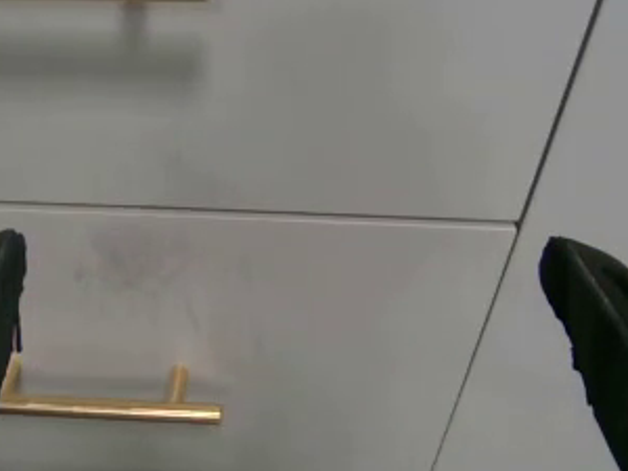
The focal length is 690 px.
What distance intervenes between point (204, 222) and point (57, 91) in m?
0.093

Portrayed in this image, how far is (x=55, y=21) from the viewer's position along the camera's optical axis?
25.5 cm

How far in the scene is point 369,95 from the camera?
0.963ft

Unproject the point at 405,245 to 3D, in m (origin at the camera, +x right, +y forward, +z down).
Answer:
(0.045, 0.355, 0.005)

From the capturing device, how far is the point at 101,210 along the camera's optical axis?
0.320 m

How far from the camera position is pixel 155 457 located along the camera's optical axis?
46.7 cm

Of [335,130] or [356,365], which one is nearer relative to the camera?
[335,130]

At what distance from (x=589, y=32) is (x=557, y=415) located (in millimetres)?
263

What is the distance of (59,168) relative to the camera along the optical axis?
301 mm

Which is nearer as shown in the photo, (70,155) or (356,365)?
(70,155)

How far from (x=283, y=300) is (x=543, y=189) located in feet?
0.462

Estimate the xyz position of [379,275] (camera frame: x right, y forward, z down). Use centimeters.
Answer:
(3.3, 36.8, 2.1)

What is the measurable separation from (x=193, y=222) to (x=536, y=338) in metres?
0.211

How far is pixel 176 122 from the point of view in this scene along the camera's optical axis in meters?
0.291

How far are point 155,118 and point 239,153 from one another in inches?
1.59

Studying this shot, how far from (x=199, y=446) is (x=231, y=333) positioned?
0.116 m

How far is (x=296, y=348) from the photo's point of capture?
1.323ft

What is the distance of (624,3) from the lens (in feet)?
0.911

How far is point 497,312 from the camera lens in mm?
395

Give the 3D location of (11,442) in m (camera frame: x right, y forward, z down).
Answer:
(-0.210, 0.451, 0.144)
